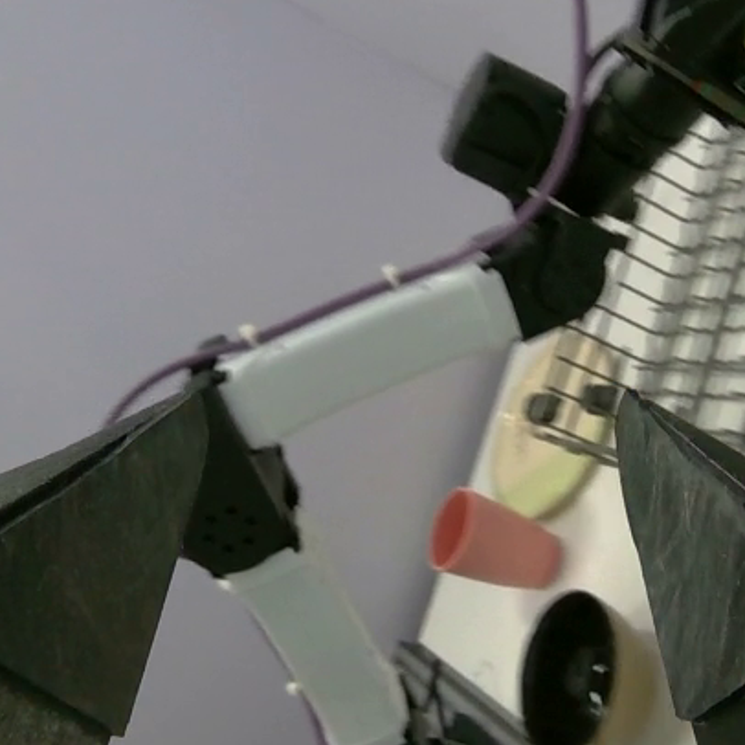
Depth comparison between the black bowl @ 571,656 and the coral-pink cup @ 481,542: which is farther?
The coral-pink cup.
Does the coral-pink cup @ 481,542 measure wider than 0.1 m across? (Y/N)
N.
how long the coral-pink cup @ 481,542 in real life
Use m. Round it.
0.12 m.
